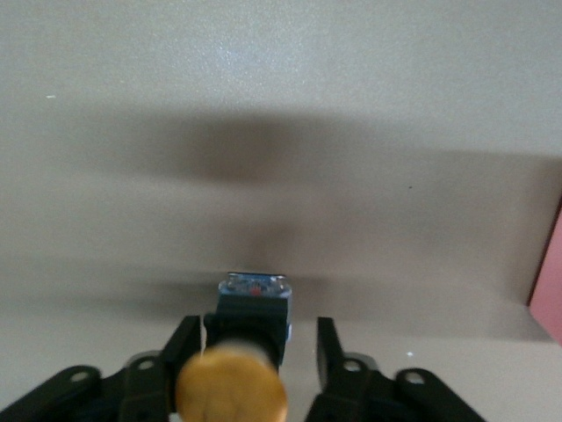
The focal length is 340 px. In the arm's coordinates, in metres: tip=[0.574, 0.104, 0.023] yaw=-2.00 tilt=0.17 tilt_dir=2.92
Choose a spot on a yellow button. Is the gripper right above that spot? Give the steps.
Yellow button: pixel (233, 387)
Going straight down, the gripper lands at: (261, 304)
Error right in the image ≈ -0.008 m
Error up in the image ≈ 0.014 m (as if seen from straight overhead; perspective puts the point's pixel below the landing spot)
Image right, in the arm's axes = (cos(yaw), sin(yaw)) = (cos(-2.00), sin(-2.00)) = (-0.416, -0.909)
Image up, in the arm's axes = (-sin(yaw), cos(yaw)) = (0.909, -0.416)
Move = error right * image right + error up * image up = -0.008 * (-0.416, -0.909) + 0.014 * (0.909, -0.416) = (0.016, 0.001) m
Goal = tip + move = (0.574, 0.104) + (0.016, 0.001) = (0.590, 0.105) m
Length of the move = sqrt(0.016^2 + 0.001^2) = 0.016 m
Lined up (within 0.02 m)? 0.016 < 0.02, so yes
